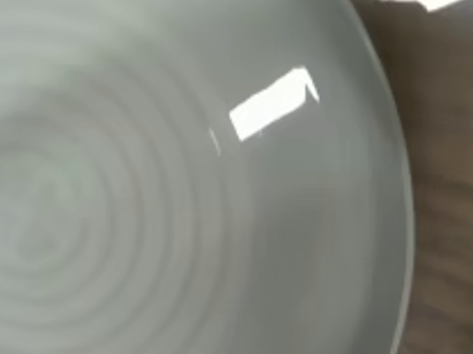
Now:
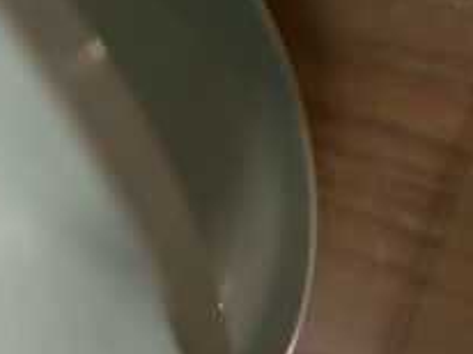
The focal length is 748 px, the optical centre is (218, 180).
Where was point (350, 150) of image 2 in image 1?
[437, 213]
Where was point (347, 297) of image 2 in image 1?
out of view
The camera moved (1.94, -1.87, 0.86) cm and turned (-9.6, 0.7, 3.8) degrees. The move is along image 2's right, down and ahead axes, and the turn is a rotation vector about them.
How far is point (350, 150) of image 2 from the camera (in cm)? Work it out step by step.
Same point in image 1: (437, 213)
Lens distortion: small
With the camera's turn undone = (437, 213) rotated by (9.6, -0.7, -3.8) degrees = (426, 73)
Shift in y = 73 - 150 = -77 px
Pixels from centre = 73 - 180 = -107 px
Depth = (focal length * move down - pixels from centre * move ahead) / shift = (748 * (-1.87) - (-107) * 0.86) / (-77) = (-1398.76 - (-92.02)) / (-77) = -1306.74 / (-77) = 17.0 cm
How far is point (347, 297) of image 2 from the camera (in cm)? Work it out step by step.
Same point in image 1: out of view, so can't triangulate
Depth ≈ 18.1 cm
